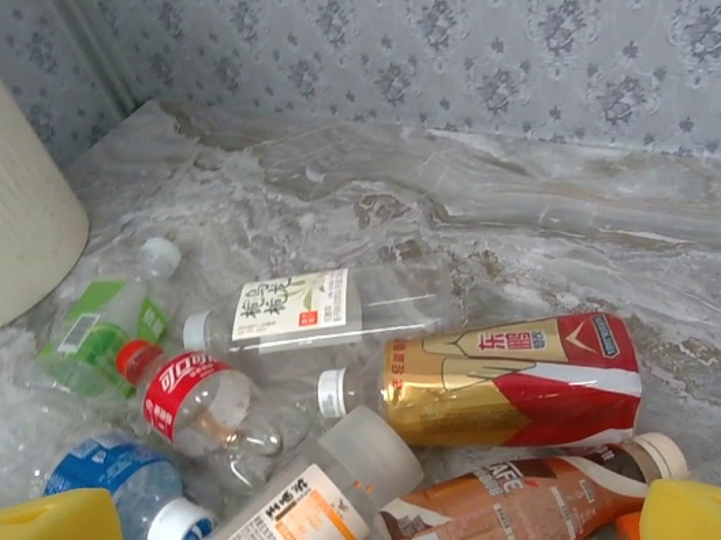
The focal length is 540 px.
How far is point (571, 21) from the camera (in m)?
0.454
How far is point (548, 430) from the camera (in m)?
0.297
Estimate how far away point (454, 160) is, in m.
0.527
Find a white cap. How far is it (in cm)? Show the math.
Position in the image: (362, 441)
Opposite edges: (352, 475), (398, 435)
Span in the image = √((398 - 352)² + (475 - 435)²) = 61 px
Actual span ≈ 3.2 cm
Distance from the camera = focal length × actual span / span in the image = 540 × 3.2 / 61 = 28.3 cm
